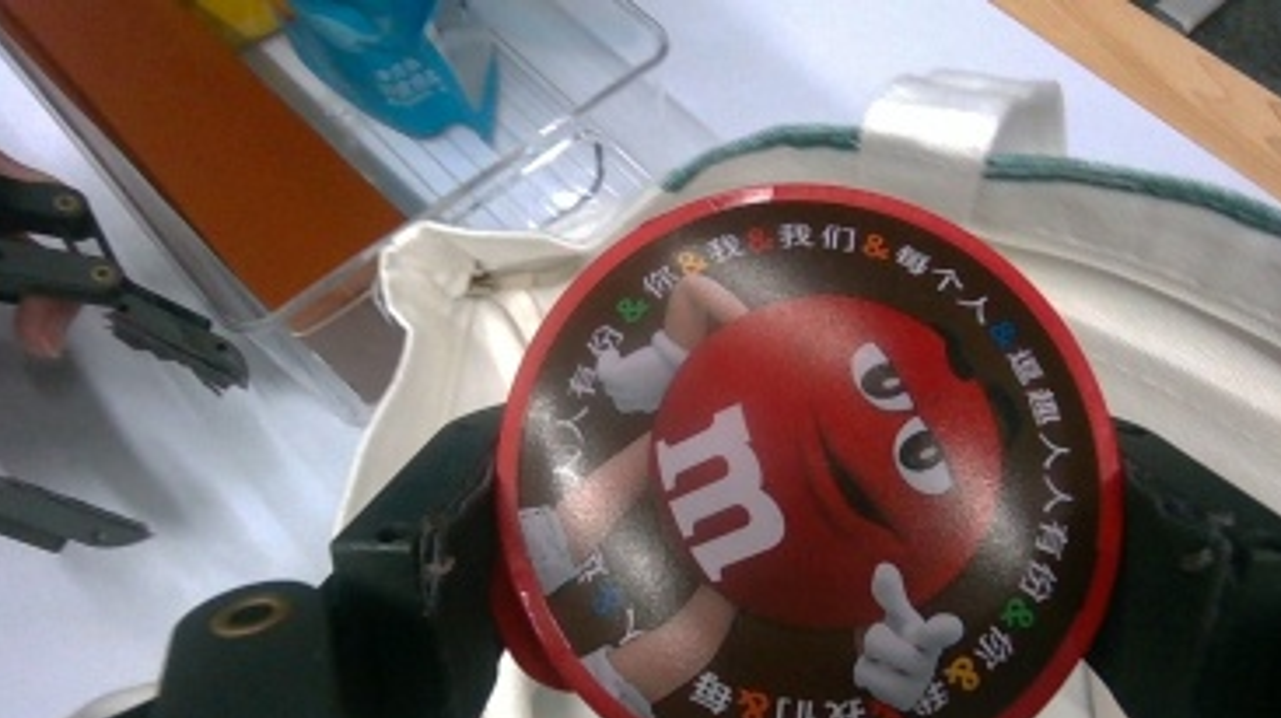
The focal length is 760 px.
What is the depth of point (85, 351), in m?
0.277
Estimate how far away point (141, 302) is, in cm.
22.6
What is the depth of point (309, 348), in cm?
21.8
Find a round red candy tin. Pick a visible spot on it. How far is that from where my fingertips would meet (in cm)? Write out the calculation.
Where the fingertips would meet: at (769, 464), depth: about 11.2 cm
Round red candy tin: at (810, 481), depth: about 8.2 cm
Ahead = object depth - fingertip depth = 8.2 - 11.2 = -3.0 cm
Right of the fingertips: about 0.2 cm
Down from the fingertips: about 0.0 cm
Total distance = sqrt(ahead^2 + right^2 + down^2) = sqrt((-3.0)^2 + 0.2^2 + 0.0^2) = 3.0 cm
